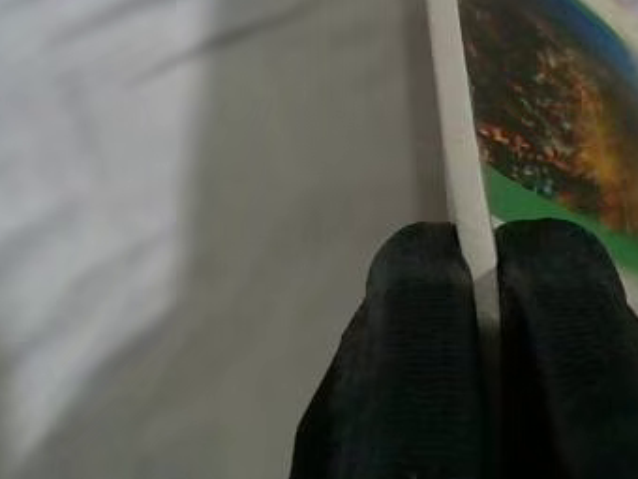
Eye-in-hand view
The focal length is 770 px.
What distance separates point x=562, y=427 from the camera?
a: 6 centimetres
b: 3 centimetres
a
Does point x=483, y=325 lie farther from the camera than point x=321, y=138?
a: No
b: Yes
a
how far is it point x=27, y=252 to point x=106, y=128
a: 6 centimetres
b: 3 centimetres
c: 25 centimetres
d: 12 centimetres
b
How far does the camera sit from point x=106, y=128?
a: 8 centimetres
b: 16 centimetres
c: 4 centimetres
b
Determine whether point x=27, y=252 is located at a distance greater than 7 centimetres from the camera.
a: Yes
b: No
a
Please determine how far apart point x=483, y=325 and point x=562, y=427 are.
a: 4 centimetres
b: 2 centimetres
b
Give the depth of point x=186, y=352 relative to the camera.
a: 17 centimetres
b: 9 centimetres
a
Is point x=167, y=74 less than 30 centimetres away from where the picture was taken?
a: No
b: Yes
b
